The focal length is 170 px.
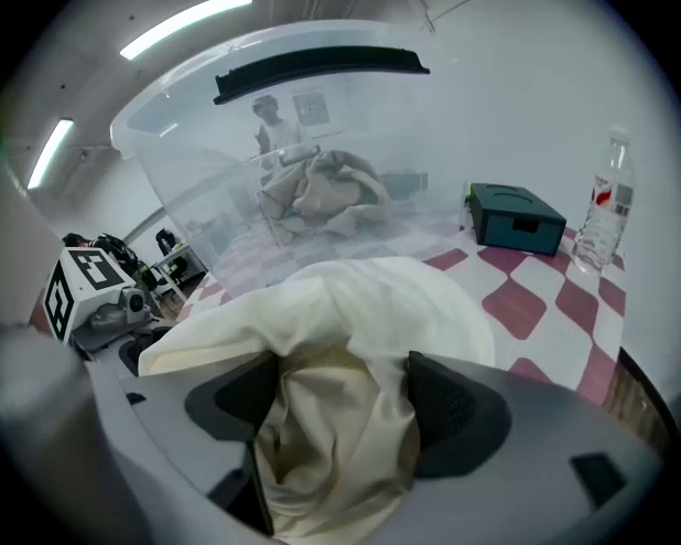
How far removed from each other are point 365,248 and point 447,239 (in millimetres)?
156

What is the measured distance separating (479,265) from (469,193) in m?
0.305

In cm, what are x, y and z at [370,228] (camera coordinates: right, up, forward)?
(6.8, 9.8, 36.3)

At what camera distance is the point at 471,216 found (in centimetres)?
32.5

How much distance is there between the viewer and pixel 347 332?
0.293 ft

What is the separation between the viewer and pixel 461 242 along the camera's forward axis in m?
0.255

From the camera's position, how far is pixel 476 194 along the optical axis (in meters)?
0.272

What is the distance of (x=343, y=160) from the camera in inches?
13.91

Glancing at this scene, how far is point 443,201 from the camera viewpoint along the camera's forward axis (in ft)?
1.292

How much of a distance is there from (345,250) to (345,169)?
197 mm

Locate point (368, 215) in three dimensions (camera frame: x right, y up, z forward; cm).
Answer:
(6.2, 12.5, 35.2)

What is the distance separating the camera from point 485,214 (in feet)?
0.699

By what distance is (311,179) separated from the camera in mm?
341

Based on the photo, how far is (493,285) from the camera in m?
0.168

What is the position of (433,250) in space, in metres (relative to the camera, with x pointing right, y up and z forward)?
(0.155, 0.036, 0.254)

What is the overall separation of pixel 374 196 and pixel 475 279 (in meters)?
0.263

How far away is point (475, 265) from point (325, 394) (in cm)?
25.2
